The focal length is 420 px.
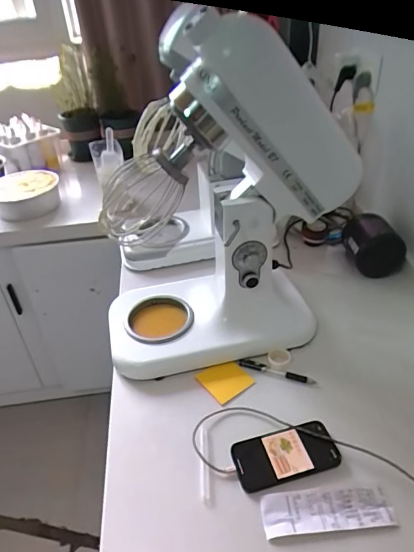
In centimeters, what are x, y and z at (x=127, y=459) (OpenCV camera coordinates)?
(-11.7, 27.1, 62.3)

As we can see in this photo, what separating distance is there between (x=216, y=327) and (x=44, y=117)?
1.232 metres

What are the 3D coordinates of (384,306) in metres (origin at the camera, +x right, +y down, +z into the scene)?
(0.363, 0.062, 0.861)

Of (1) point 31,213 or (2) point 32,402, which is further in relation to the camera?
(2) point 32,402

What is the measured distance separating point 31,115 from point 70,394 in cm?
105.7

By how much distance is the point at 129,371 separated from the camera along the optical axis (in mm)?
749

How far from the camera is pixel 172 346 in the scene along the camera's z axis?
0.770 meters

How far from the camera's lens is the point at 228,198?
0.723 meters

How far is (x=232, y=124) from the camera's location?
59.0 cm

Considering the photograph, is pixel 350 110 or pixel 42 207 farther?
pixel 42 207

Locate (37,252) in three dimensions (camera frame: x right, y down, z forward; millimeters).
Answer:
(-495, -68, 1230)

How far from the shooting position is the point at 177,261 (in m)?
1.020

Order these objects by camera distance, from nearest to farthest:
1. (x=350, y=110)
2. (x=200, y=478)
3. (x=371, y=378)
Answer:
(x=200, y=478) < (x=371, y=378) < (x=350, y=110)

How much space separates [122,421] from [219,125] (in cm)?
48.7

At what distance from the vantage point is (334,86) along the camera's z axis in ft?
3.750

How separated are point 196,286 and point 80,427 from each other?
897 millimetres

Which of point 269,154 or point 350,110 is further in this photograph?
point 350,110

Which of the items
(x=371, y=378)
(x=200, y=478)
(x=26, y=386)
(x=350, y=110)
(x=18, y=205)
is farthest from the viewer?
(x=26, y=386)

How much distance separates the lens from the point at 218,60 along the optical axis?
56.6 cm

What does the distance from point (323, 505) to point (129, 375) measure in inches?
14.56

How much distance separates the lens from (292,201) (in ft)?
2.220

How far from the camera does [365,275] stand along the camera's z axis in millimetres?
937

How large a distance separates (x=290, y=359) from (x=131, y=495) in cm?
34.3
